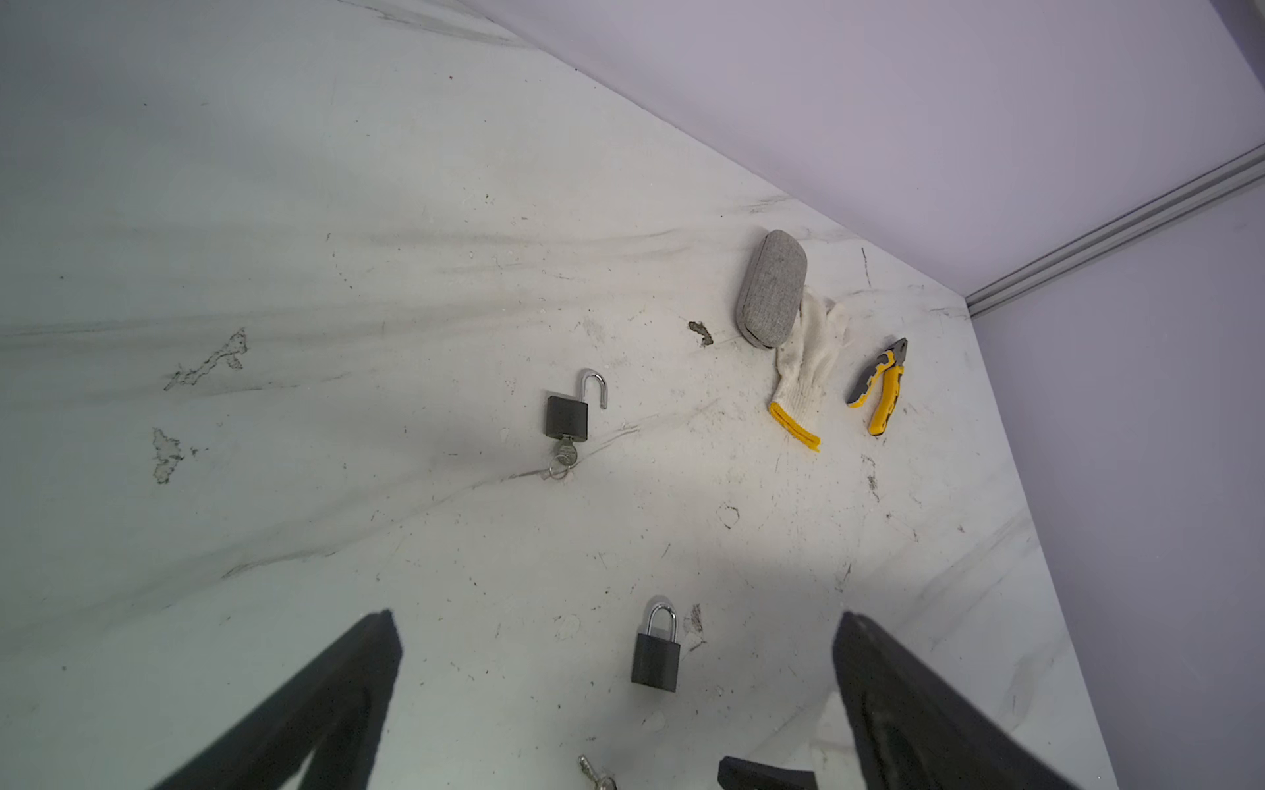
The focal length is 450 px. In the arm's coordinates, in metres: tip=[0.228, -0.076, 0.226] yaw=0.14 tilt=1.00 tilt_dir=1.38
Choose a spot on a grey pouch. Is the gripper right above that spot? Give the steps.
Grey pouch: pixel (771, 294)
Going straight down, the gripper lands at: (452, 632)
Offset right in the picture ≈ 0.268 m
Offset up in the picture ≈ 0.291 m
Picture right, in the arm's axes = (cos(yaw), sin(yaw)) = (cos(0.14), sin(0.14)) = (0.990, 0.140)
Picture up, in the arm's axes = (-sin(yaw), cos(yaw)) = (-0.140, 0.990)
Move = offset right × picture right + offset up × picture up = 0.268 × (0.990, 0.140) + 0.291 × (-0.140, 0.990) = (0.225, 0.326) m
New position = tip + move = (0.228, -0.076) + (0.225, 0.326) = (0.453, 0.250) m
Length of the move = √(0.225² + 0.326²) = 0.396 m
Lined up (within 0.02 m)? 0.396 ≥ 0.02, so no
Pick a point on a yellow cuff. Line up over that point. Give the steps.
Yellow cuff: pixel (792, 426)
Going straight down, the gripper lands at: (452, 632)
Offset right in the picture ≈ 0.302 m
Offset up in the picture ≈ 0.170 m
Picture right, in the arm's axes = (cos(yaw), sin(yaw)) = (cos(0.14), sin(0.14)) = (0.990, 0.140)
Picture up, in the arm's axes = (-sin(yaw), cos(yaw)) = (-0.140, 0.990)
Move = offset right × picture right + offset up × picture up = 0.302 × (0.990, 0.140) + 0.170 × (-0.140, 0.990) = (0.275, 0.211) m
New position = tip + move = (0.228, -0.076) + (0.275, 0.211) = (0.503, 0.135) m
Length of the move = √(0.275² + 0.211²) = 0.347 m
Lined up already (within 0.02 m)? 0.347 ≥ 0.02, so no
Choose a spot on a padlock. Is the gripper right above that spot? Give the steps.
Padlock: pixel (656, 656)
Going straight down, the gripper lands at: (452, 632)
Offset right in the picture ≈ 0.133 m
Offset up in the picture ≈ -0.016 m
Picture right, in the arm's axes = (cos(yaw), sin(yaw)) = (cos(0.14), sin(0.14)) = (0.990, 0.140)
Picture up, in the arm's axes = (-sin(yaw), cos(yaw)) = (-0.140, 0.990)
Move = offset right × picture right + offset up × picture up = 0.133 × (0.990, 0.140) + (-0.016) × (-0.140, 0.990) = (0.134, 0.003) m
New position = tip + move = (0.228, -0.076) + (0.134, 0.003) = (0.362, -0.073) m
Length of the move = √(0.134² + 0.003²) = 0.134 m
Lined up (within 0.02 m)? 0.134 ≥ 0.02, so no
